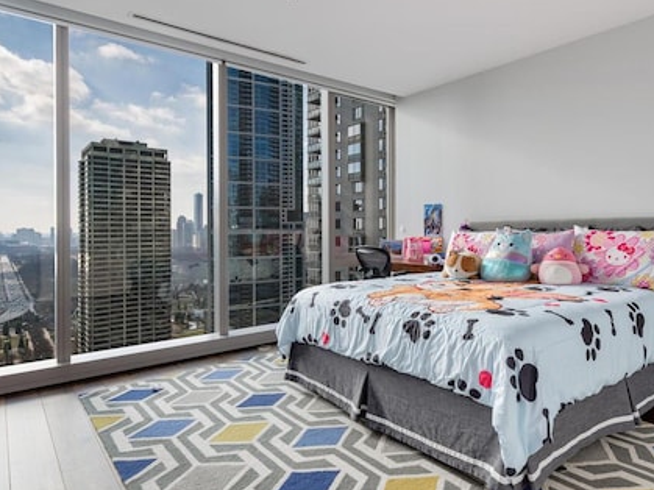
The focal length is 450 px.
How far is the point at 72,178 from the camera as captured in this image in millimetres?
3676

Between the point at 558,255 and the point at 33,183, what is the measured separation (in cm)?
385

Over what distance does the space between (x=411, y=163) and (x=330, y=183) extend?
1.03 m

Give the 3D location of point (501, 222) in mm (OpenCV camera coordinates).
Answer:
(1704, -220, 4175)

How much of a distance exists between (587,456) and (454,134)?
3449 mm

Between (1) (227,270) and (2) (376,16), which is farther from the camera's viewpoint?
(1) (227,270)

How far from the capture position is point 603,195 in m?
3.40

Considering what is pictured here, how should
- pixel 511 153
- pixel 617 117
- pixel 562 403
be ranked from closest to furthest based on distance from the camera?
pixel 562 403, pixel 617 117, pixel 511 153

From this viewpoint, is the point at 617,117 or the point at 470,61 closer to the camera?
the point at 617,117

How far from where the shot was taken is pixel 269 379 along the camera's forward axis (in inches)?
133

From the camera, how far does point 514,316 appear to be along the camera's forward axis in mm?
1982

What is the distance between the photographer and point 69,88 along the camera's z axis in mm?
3643

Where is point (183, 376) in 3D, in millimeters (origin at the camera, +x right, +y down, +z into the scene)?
(-1036, 978, 3565)

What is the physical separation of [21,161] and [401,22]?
9.77ft

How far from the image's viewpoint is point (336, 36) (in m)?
3.73

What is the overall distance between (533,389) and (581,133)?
8.90ft

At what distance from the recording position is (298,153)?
4.83m

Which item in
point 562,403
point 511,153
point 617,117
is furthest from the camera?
point 511,153

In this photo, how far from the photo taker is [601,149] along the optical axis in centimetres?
339

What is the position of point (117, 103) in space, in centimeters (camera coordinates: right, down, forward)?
(-165, -115, 389)

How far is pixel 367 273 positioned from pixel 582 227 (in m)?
2.21

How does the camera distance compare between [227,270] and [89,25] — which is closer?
[89,25]

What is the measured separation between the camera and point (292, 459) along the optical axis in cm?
222
